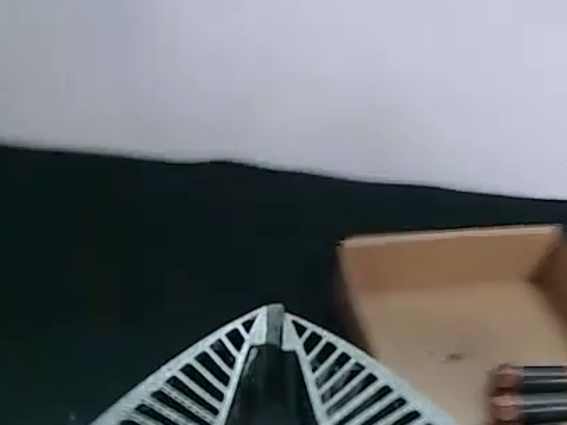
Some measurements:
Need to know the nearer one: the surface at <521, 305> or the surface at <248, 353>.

surface at <248, 353>

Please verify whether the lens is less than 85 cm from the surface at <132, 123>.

yes

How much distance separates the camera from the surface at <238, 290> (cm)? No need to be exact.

38

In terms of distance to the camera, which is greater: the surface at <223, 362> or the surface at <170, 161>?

surface at <170, 161>

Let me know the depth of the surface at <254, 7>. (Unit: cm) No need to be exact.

44

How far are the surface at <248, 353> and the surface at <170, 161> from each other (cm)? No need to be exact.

39

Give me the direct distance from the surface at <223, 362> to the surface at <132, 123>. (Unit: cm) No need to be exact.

41

